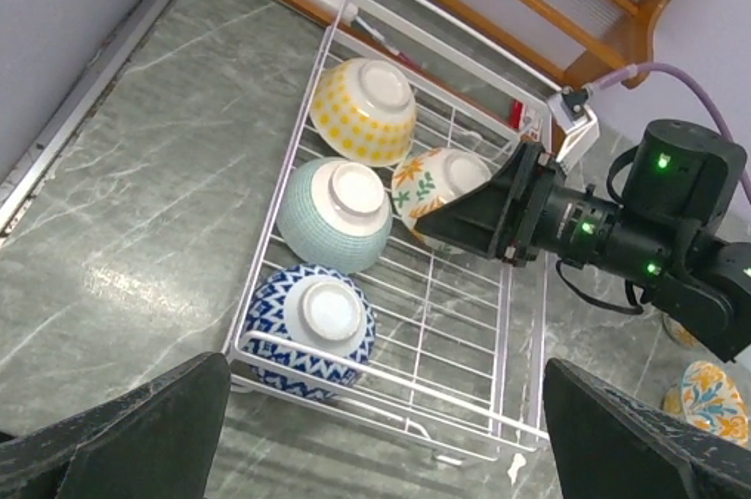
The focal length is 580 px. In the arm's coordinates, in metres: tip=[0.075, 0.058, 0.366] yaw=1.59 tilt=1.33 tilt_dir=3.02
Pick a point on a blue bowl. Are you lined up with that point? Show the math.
Blue bowl: at (336, 219)
Going straight down, the gripper lands at: (163, 492)
Error right in the picture ≈ 0.091 m
Error up in the picture ≈ 0.216 m
Picture right, in the arm's axes = (cos(yaw), sin(yaw)) = (cos(1.59), sin(1.59)) = (-0.019, 1.000)
Picture up, in the arm's axes = (-sin(yaw), cos(yaw)) = (-1.000, -0.019)
Move = error right × picture right + error up × picture up = 0.091 × (-0.019, 1.000) + 0.216 × (-1.000, -0.019) = (-0.218, 0.087) m
Target = tip + move = (0.075, 0.058) + (-0.218, 0.087) = (-0.143, 0.145) m
Length of the move = √((-0.218)² + 0.087²) = 0.235 m
Lined up (within 0.02 m)? 0.235 ≥ 0.02, so no
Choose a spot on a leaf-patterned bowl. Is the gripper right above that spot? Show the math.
Leaf-patterned bowl: at (438, 176)
Going straight down, the gripper lands at: (163, 492)
Error right in the picture ≈ 0.193 m
Error up in the picture ≈ 0.292 m
Picture right, in the arm's axes = (cos(yaw), sin(yaw)) = (cos(1.59), sin(1.59)) = (-0.019, 1.000)
Picture up, in the arm's axes = (-sin(yaw), cos(yaw)) = (-1.000, -0.019)
Move = error right × picture right + error up × picture up = 0.193 × (-0.019, 1.000) + 0.292 × (-1.000, -0.019) = (-0.296, 0.187) m
Target = tip + move = (0.075, 0.058) + (-0.296, 0.187) = (-0.221, 0.245) m
Length of the move = √((-0.296)² + 0.187²) = 0.350 m
Lined up (within 0.02 m)? 0.350 ≥ 0.02, so no
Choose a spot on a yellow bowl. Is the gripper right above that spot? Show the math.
Yellow bowl: at (362, 102)
Going straight down, the gripper lands at: (163, 492)
Error right in the picture ≈ 0.111 m
Error up in the picture ≈ 0.350 m
Picture right, in the arm's axes = (cos(yaw), sin(yaw)) = (cos(1.59), sin(1.59)) = (-0.019, 1.000)
Picture up, in the arm's axes = (-sin(yaw), cos(yaw)) = (-1.000, -0.019)
Move = error right × picture right + error up × picture up = 0.111 × (-0.019, 1.000) + 0.350 × (-1.000, -0.019) = (-0.352, 0.104) m
Target = tip + move = (0.075, 0.058) + (-0.352, 0.104) = (-0.277, 0.162) m
Length of the move = √((-0.352)² + 0.104²) = 0.367 m
Lined up (within 0.02 m)? 0.367 ≥ 0.02, so no
